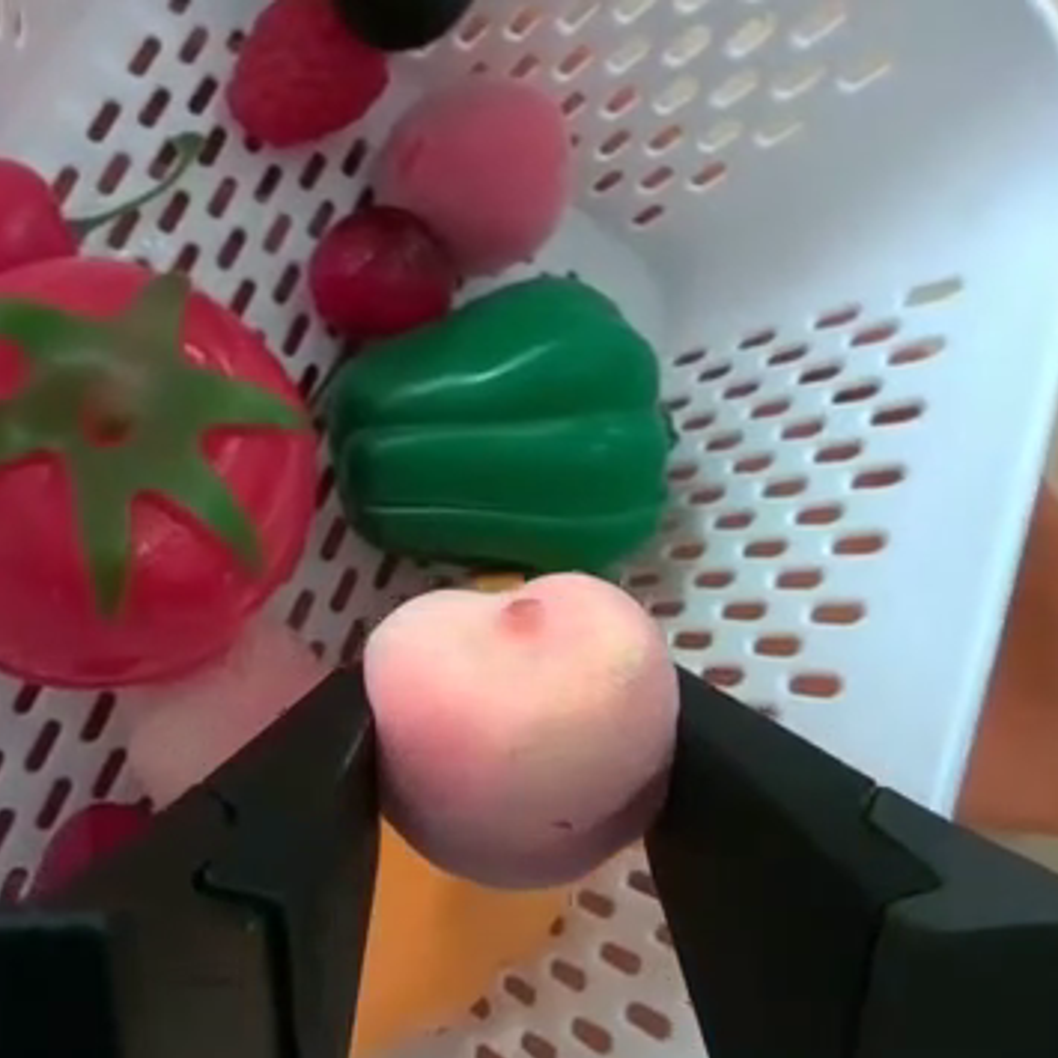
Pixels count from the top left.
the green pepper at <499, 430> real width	0.054m
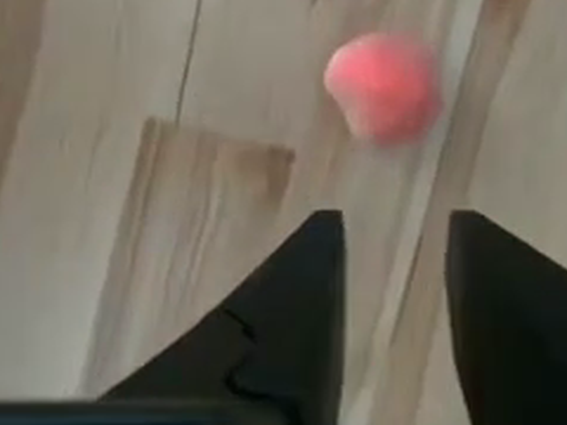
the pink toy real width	0.028m
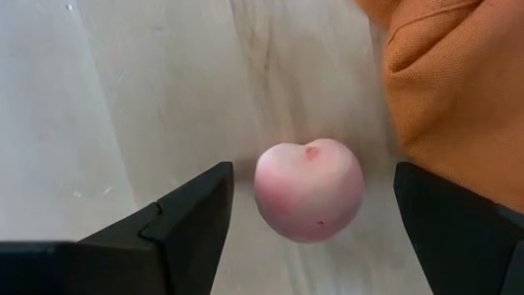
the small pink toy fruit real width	0.033m
